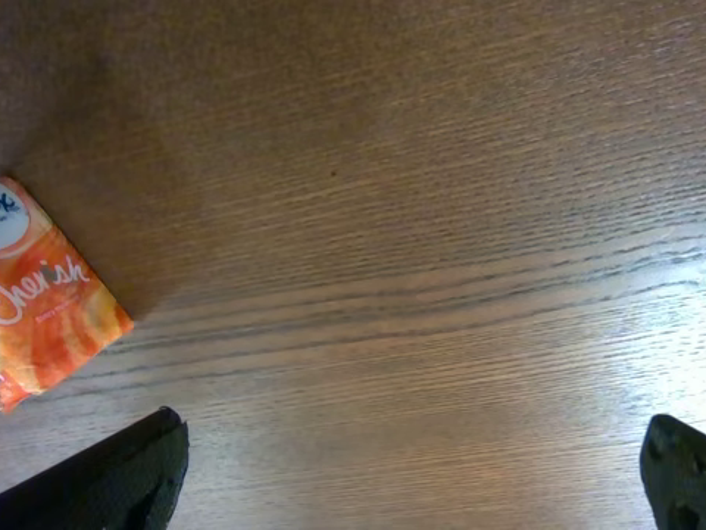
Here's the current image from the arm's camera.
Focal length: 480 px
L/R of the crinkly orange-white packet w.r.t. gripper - left
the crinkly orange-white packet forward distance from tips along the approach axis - 81mm
